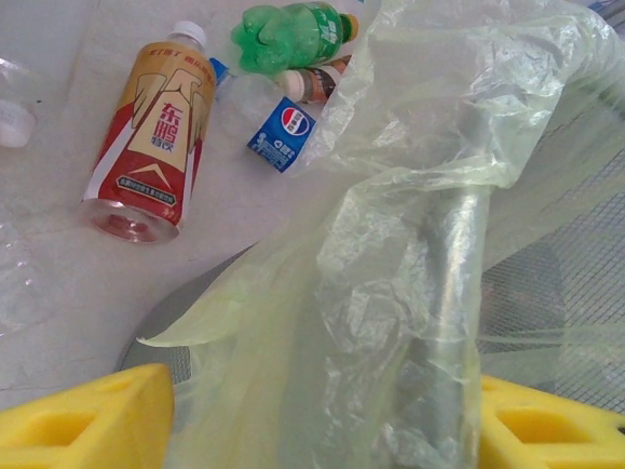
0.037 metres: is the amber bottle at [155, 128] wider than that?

Yes.

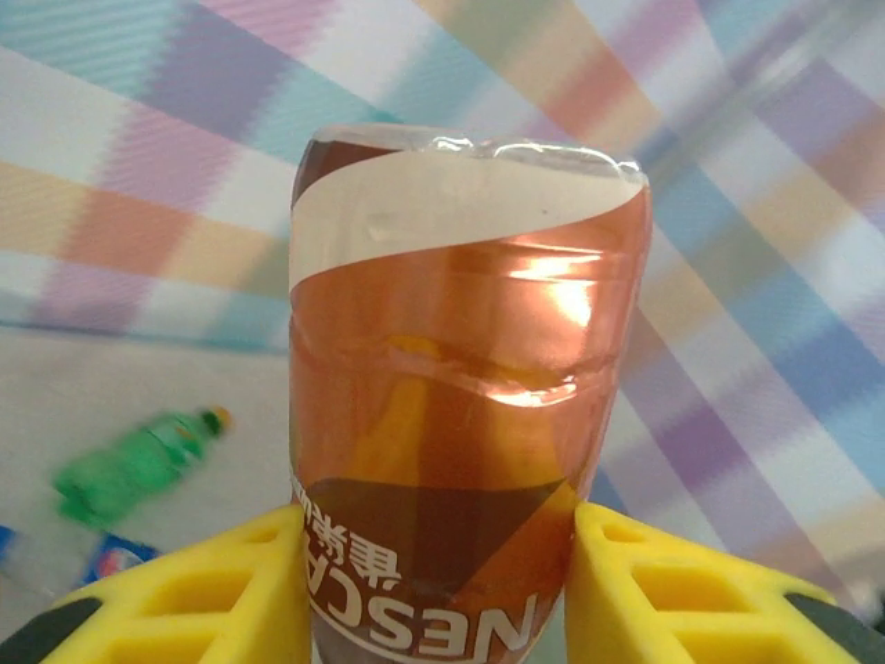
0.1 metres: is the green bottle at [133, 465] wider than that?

No.

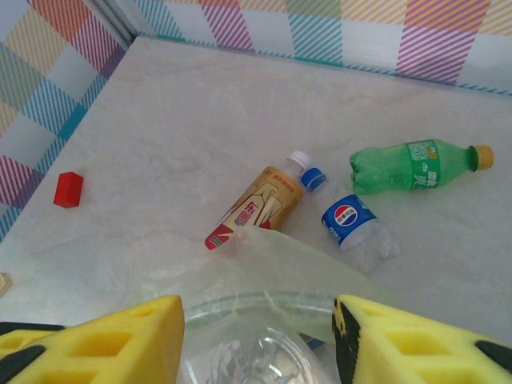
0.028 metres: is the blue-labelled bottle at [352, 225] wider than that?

Yes.

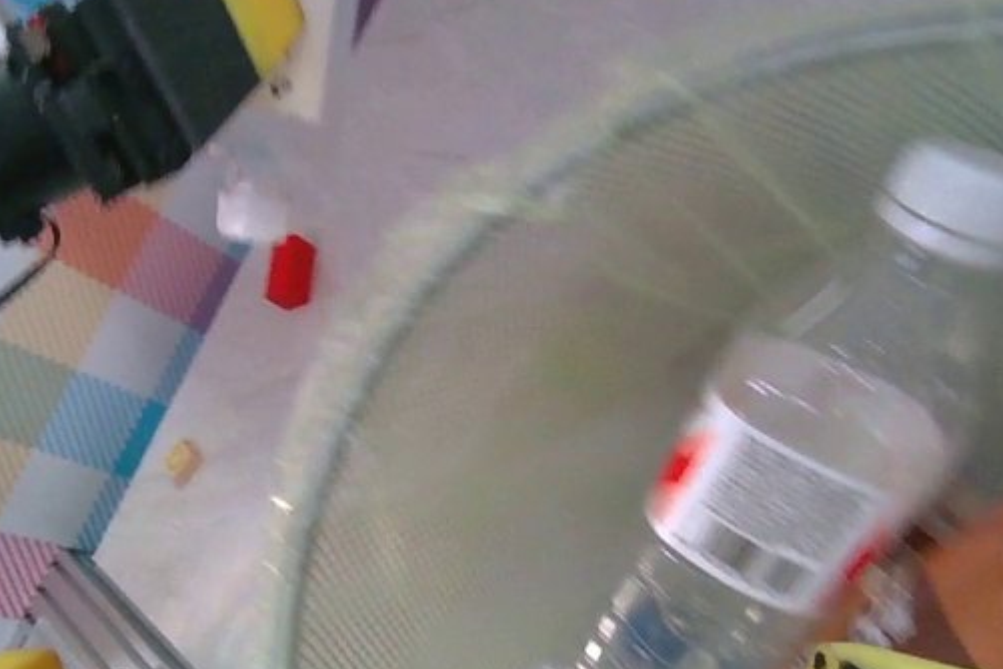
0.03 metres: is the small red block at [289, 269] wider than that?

Yes.

